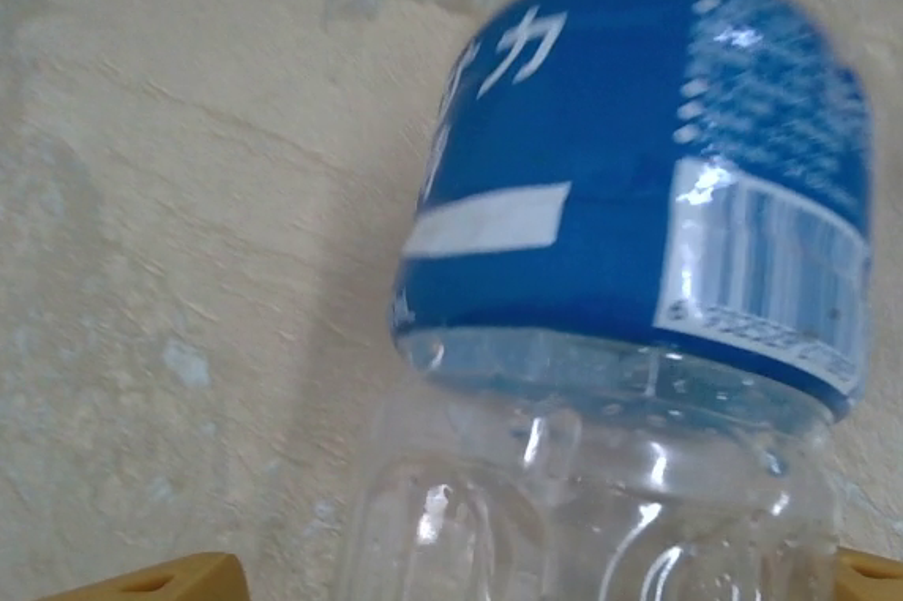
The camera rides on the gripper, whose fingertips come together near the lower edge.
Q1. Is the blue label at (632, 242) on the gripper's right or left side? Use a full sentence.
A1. From the hand's current position, the blue label at (632, 242) is to the right.

